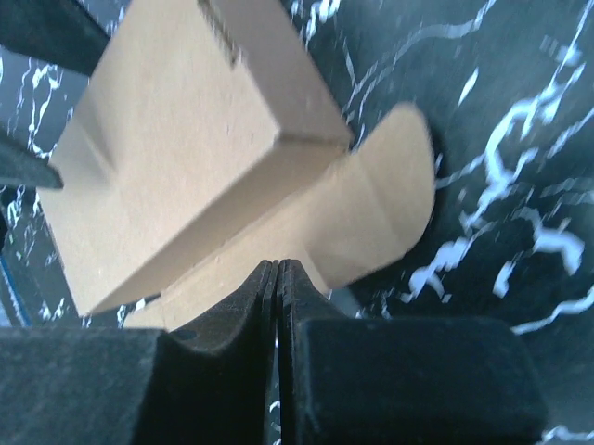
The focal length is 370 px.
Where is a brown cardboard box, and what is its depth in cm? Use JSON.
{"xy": [207, 116], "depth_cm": 13.0}
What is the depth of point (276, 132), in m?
0.114
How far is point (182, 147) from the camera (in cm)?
14.0
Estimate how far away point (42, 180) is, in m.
0.149
